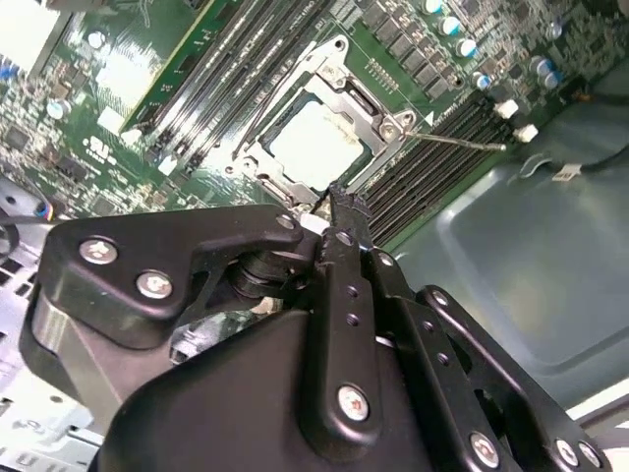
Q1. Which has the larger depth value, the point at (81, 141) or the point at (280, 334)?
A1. the point at (81, 141)

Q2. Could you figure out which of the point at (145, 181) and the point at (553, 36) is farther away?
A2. the point at (145, 181)

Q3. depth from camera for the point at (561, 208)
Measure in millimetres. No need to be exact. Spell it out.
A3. one hundred ninety-one millimetres

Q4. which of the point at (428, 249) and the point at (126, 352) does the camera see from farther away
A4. the point at (428, 249)

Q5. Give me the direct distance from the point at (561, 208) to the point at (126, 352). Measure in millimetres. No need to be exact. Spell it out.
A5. two hundred two millimetres

